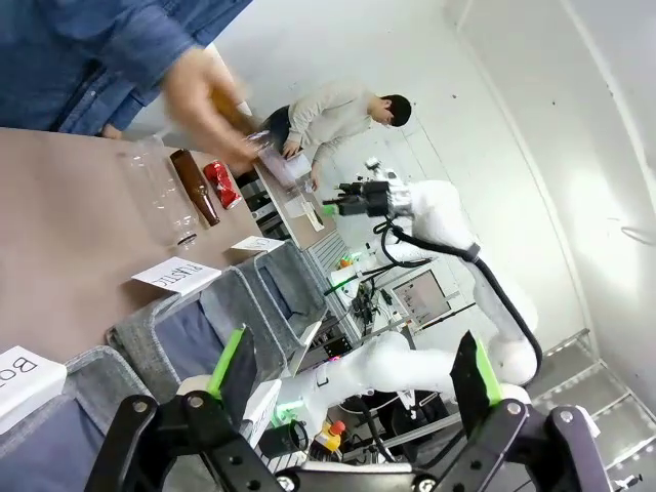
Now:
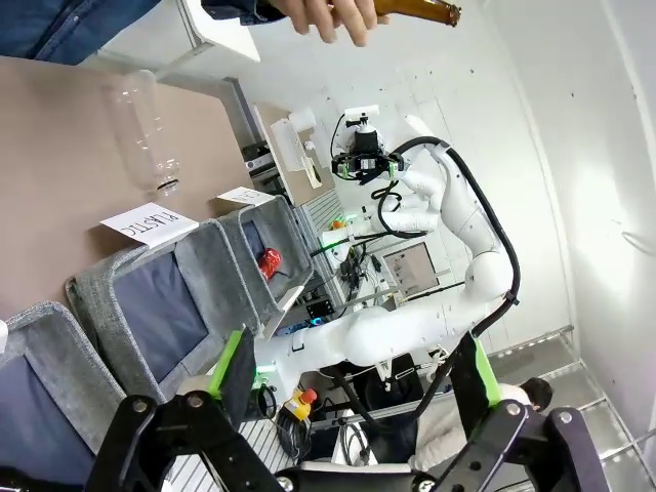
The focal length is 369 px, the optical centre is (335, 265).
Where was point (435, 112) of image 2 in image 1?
[423, 141]
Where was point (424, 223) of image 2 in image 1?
[428, 251]
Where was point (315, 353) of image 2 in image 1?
[339, 385]
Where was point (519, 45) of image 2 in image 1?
[495, 63]
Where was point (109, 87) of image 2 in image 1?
[122, 153]
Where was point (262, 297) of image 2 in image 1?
[285, 335]
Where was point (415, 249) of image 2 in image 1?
[423, 277]
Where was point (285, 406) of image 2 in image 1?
[316, 439]
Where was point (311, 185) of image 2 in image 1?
[314, 228]
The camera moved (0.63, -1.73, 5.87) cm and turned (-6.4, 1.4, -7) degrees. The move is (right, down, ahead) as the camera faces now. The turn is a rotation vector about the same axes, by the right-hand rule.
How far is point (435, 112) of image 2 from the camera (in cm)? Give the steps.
Match in image 1: (423, 141)
Lens distortion: too large to triangulate
Depth ≈ 287.6 cm
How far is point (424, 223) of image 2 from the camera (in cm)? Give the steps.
Match in image 1: (428, 251)
Lens distortion: small
Without the rotation = (428, 251) rotated by (6.4, -1.4, 7) degrees = (423, 221)
Shift in y = 221 − 223 = -2 px, too small to triangulate
Depth ≈ 202.5 cm
